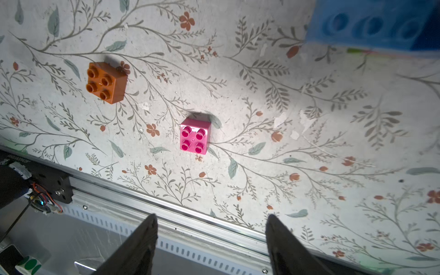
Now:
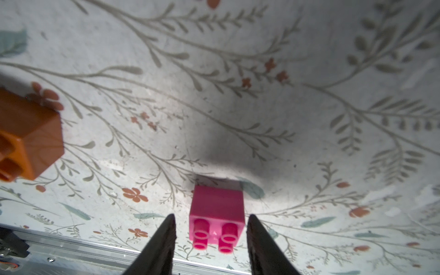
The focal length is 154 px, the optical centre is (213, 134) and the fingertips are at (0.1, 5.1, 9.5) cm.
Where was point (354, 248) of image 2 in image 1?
[289, 177]
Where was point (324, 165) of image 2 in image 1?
[245, 99]
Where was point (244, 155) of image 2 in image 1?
[207, 95]
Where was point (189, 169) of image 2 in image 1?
[181, 107]
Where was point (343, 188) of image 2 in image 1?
[260, 116]
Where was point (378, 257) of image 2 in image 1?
[310, 188]
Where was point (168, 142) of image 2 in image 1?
[172, 89]
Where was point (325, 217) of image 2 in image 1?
[259, 143]
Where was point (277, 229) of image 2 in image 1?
[235, 158]
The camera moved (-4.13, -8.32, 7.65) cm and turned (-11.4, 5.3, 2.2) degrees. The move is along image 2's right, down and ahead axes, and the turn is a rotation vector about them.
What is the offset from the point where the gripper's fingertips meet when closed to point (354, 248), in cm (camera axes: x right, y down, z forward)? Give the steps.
Same point in image 1: (289, 177)
Lens distortion: small
With the camera's turn undone = (289, 177) rotated by (11.4, -5.3, -2.2) degrees = (271, 142)
Parallax in y = 142 − 248 = -106 px
Pixels from centre = 142 − 134 = 8 px
Depth = (focal length × move down − pixels from centre × move ahead) ÷ parallax = (154 × (-8.32) − 8 × 7.65) ÷ (-106) = (-1281.28 − 61.2) ÷ (-106) = -1342.48 ÷ (-106) = 12.7 cm
Right of the camera ≈ 11.7 cm
Down from the camera ≈ 8.8 cm
From the fingertips = (right, down, depth) − fingertips = (11.7, 8.8, 12.7) − (0.1, 5.1, 9.5) = (11.6, 3.7, 3.2) cm
If I closed now, would that point be between the fingertips? no
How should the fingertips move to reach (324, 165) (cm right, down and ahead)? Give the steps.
Same point in image 1: (245, 99)
Lens distortion: small
With the camera's turn undone = (245, 99) rotated by (11.4, -5.3, -2.2) degrees = (230, 65)
Parallax in y = 65 − 165 = -100 px
Pixels from centre = 65 − 134 = -69 px
Depth = (focal length × move down − pixels from centre × move ahead) ÷ parallax = (154 × (-8.32) − (-69) × 7.65) ÷ (-100) = (-1281.28 − (-527.85)) ÷ (-100) = -753.43 ÷ (-100) = 7.5 cm
Right of the camera = (x − centre x) × depth ÷ focal length = (324 − 213) × 7.5 ÷ 154 = 5.4 cm
Down from the camera = (y − centre y) × depth ÷ focal length = (165 − 134) × 7.5 ÷ 154 = 1.5 cm
From the fingertips = (right, down, depth) − fingertips = (5.4, 1.5, 7.5) − (0.1, 5.1, 9.5) = (5.3, -3.6, -2.0) cm
If I closed now, would that point be between the fingertips? no
